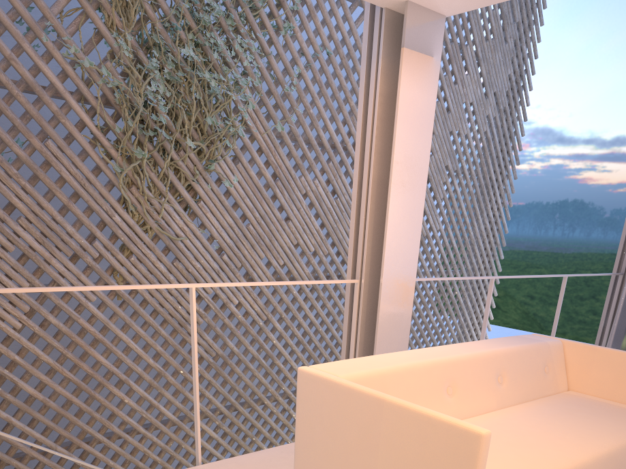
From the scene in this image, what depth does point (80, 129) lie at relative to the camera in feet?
9.18

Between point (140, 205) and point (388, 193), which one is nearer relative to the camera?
point (388, 193)

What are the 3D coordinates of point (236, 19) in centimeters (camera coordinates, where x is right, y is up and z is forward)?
(-36, 96, 332)

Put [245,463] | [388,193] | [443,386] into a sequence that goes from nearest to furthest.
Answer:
[443,386]
[245,463]
[388,193]

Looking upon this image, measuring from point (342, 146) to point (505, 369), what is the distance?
263 cm

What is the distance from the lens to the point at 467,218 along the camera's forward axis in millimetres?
5038

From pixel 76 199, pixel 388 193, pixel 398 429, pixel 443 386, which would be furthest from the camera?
pixel 76 199

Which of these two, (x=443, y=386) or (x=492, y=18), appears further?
(x=492, y=18)

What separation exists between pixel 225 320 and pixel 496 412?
2.11 m

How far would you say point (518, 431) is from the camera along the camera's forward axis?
1250mm

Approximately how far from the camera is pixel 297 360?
3.79 m

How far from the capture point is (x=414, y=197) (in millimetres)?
1800

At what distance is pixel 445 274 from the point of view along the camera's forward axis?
5.02 meters

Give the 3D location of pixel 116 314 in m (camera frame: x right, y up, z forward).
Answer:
(-0.96, -0.37, 2.83)

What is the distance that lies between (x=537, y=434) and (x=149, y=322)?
219 centimetres

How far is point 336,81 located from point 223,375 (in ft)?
10.1

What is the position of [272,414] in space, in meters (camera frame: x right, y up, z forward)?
(-0.28, -1.13, 3.64)

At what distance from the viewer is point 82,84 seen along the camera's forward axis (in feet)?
9.03

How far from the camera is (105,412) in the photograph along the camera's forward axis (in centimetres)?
420

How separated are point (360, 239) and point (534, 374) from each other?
2.16 ft

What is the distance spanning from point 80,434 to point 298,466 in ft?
6.36

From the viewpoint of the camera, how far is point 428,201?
15.1 feet

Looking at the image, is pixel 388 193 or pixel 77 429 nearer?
pixel 388 193
